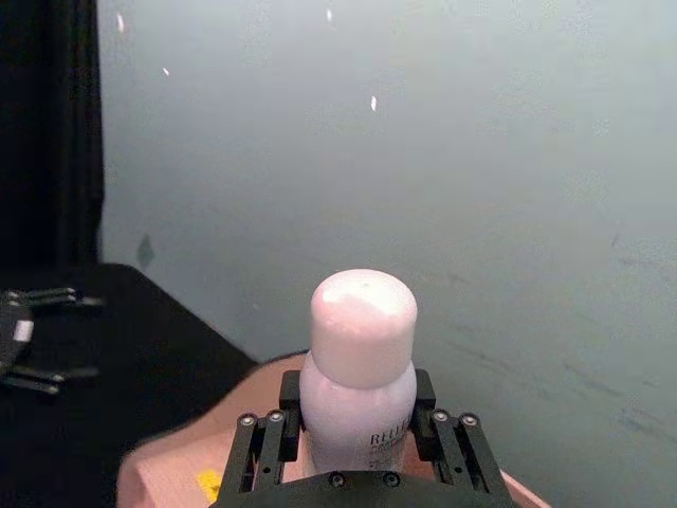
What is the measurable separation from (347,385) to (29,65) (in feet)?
3.14

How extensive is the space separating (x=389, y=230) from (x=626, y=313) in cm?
21.1

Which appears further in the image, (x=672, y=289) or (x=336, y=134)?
(x=336, y=134)

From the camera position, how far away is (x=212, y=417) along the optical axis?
1.062 ft

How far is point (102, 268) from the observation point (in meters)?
0.81

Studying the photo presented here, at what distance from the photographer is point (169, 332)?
0.63 metres

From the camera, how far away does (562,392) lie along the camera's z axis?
328 mm

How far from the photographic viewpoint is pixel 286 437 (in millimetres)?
132

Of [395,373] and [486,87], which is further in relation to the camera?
[486,87]

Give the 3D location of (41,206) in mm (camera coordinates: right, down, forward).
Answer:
(-608, -98, 853)

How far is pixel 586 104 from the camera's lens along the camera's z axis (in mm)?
295

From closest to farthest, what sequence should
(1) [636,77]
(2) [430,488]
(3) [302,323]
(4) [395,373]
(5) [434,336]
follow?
(2) [430,488], (4) [395,373], (1) [636,77], (5) [434,336], (3) [302,323]

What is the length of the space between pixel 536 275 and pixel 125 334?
546 mm

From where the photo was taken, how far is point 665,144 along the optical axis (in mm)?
268

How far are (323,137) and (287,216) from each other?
0.11 m

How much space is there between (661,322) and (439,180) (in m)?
0.20

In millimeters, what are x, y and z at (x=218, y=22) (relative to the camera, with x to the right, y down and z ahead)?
(-163, -322, 575)

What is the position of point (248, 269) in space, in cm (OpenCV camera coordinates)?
(-12.5, 2.1, 59.3)

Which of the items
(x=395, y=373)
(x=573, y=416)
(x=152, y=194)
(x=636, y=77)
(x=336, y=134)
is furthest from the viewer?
(x=152, y=194)

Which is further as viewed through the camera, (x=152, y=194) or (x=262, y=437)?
(x=152, y=194)

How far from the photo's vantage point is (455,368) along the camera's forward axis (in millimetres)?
390

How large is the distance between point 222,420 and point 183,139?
1.615 feet

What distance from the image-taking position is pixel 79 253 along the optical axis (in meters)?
0.91
